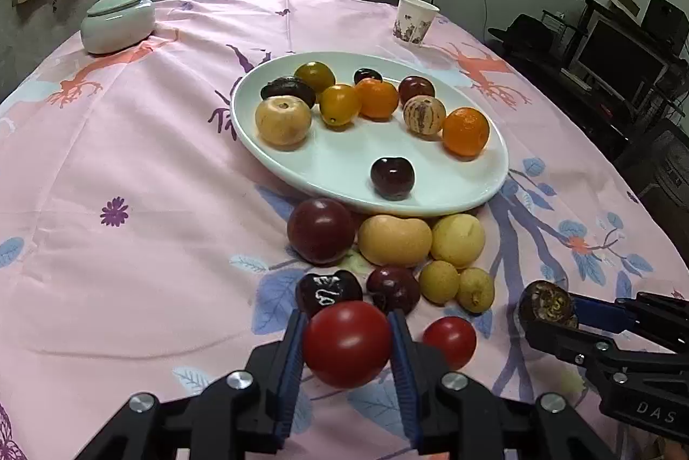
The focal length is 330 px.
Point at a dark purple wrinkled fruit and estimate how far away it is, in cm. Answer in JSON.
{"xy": [317, 291], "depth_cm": 17.0}
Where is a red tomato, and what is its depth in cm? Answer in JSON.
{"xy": [346, 338], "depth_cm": 10.2}
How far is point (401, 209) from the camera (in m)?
0.202
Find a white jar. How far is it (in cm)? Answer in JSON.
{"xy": [119, 21], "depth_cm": 34.7}
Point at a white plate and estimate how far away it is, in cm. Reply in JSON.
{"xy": [332, 162], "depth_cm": 26.3}
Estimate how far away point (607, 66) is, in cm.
100.1
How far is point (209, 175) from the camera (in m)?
0.239
